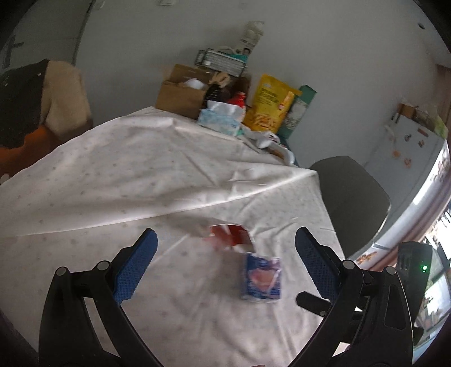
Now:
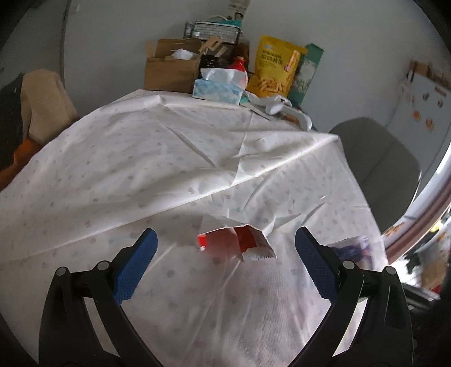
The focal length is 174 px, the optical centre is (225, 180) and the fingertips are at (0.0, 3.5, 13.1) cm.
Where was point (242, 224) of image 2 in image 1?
[237, 224]
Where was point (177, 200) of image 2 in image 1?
[189, 205]
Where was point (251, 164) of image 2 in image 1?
[242, 187]
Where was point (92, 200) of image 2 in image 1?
[122, 195]
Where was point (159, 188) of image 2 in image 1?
[176, 195]
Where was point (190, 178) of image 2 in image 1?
[197, 191]
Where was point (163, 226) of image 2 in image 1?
[179, 222]
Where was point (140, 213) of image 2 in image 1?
[163, 210]
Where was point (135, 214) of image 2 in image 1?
[159, 210]
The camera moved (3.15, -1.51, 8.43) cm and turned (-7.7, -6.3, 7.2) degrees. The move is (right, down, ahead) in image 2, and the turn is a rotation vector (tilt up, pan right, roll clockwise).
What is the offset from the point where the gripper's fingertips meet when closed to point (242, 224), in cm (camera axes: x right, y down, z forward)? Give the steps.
Same point in image 1: (237, 224)
Lens distortion: small
With the camera's turn undone = (237, 224) rotated by (7.7, 6.3, -7.2) degrees = (260, 197)
Shift in y = 197 − 224 = -27 px
Pixels from centre = 197 − 180 = 17 px
Depth = (focal length × move down − pixels from centre × move ahead) / shift = (174 × (-1.51) − 17 × 8.43) / (-27) = (-262.74 − 143.31) / (-27) = -406.05 / (-27) = 15.0 cm
Right of the camera ≈ 1.6 cm
Down from the camera ≈ 3.9 cm
Offset = (right, down, depth) − fingertips = (1.6, 3.9, 15.0) − (0.0, 3.5, 13.1) = (1.6, 0.4, 1.9) cm
Between the fingers? no
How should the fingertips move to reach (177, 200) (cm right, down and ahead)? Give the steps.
Same point in image 1: (189, 205)
Lens distortion: small
With the camera's turn undone = (189, 205) rotated by (7.7, 6.3, -7.2) degrees = (211, 184)
Shift in x = 211 − 177 = 34 px
Pixels from centre = 211 − 225 = -14 px
Depth = (focal length × move right − pixels from centre × move ahead) / shift = (174 × 3.15 − (-14) × 8.43) / 34 = (548.1 − (-118.02)) / 34 = 666.12 / 34 = 19.6 cm
Right of the camera = (x − centre x) × depth / focal length = (177 − 225) × 19.6 / 174 = -5.4 cm
Down from the camera = (y − centre y) × depth / focal length = (200 − 180) × 19.6 / 174 = 2.3 cm
Offset = (right, down, depth) − fingertips = (-5.4, 2.3, 19.6) − (0.0, 3.5, 13.1) = (-5.4, -1.2, 6.5) cm
Between the fingers? no
